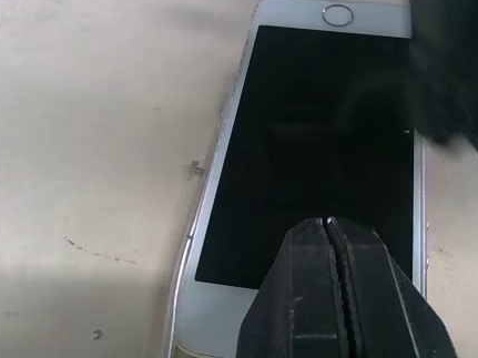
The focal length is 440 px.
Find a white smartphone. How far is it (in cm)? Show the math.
Pixel: (301, 154)
Opposite edges: (205, 180), (423, 180)
Size in the image = 423 − 205 = 218 px
Physical size ≈ 5.7 cm
Depth = focal length × physical size ÷ size in the image = 440 × 5.7 ÷ 218 = 11.5 cm
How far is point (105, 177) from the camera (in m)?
0.12
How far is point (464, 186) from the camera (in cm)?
12.8
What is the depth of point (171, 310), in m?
0.10
